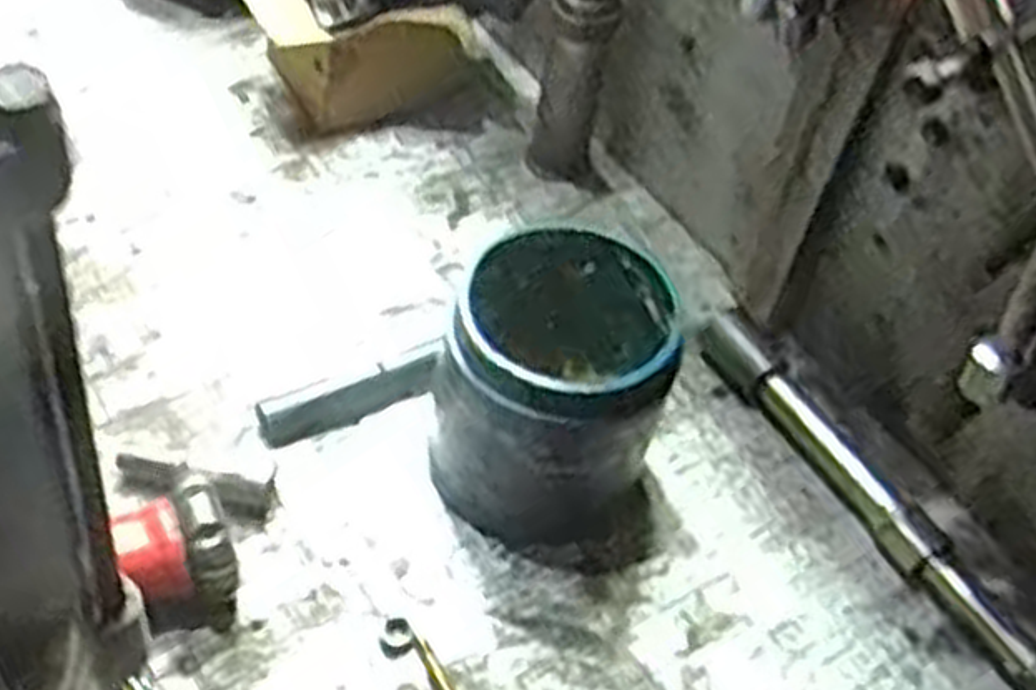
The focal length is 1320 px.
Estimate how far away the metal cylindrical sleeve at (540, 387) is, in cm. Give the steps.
Endpoints: (557, 225), (557, 544)
True size ~ 13.1 cm
Apparent size = 544 - 225 = 319 px
Distance from the camera = focal length * true size / apparent size = 1320 * 13.1 / 319 = 54.2 cm
